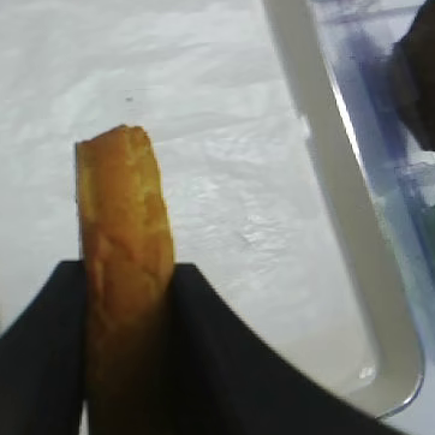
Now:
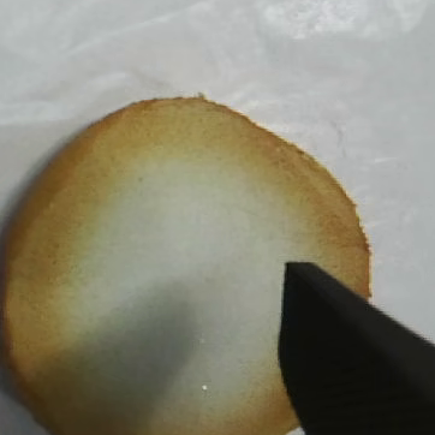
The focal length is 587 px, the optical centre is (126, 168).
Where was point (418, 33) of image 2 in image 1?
[281, 162]
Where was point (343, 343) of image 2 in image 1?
on the gripper
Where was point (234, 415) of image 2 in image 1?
hidden
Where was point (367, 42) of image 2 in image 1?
[256, 164]
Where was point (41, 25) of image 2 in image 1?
hidden
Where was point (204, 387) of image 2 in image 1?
hidden
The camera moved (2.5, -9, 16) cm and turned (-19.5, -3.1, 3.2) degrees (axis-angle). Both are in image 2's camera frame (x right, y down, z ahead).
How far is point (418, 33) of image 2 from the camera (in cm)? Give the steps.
Match in image 1: (281, 162)
Lens distortion: small
Without the rotation = (281, 162) rotated by (19.5, 3.1, -3.2) degrees = (321, -59)
Parallax in x = 321 − 418 = -97 px
Pixels from centre = 321 − 126 = 195 px
Depth = (focal length × move right − pixels from centre × move ahead) / parallax = (587 × 2.5 − 195 × 16) / (-97) = (1467.5 − 3120) / (-97) = -1652.5 / (-97) = 17.0 cm
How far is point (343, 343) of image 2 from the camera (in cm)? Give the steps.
Match in image 1: it moves with the camera, so can't triangulate
Depth ≈ 9.2 cm
